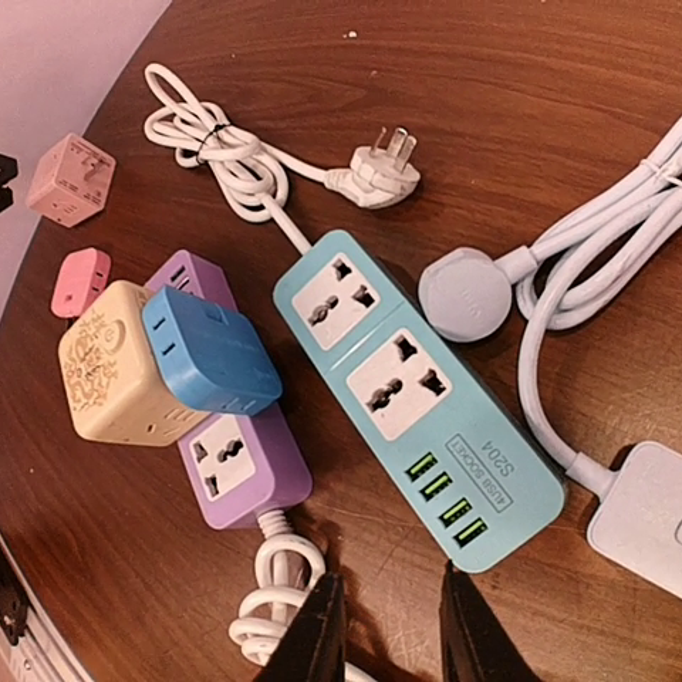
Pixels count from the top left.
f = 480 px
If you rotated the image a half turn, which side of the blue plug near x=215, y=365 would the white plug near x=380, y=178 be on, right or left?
left
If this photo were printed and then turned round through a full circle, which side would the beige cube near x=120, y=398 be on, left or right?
left
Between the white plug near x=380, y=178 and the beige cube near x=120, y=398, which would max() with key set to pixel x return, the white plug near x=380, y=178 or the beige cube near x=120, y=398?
the white plug
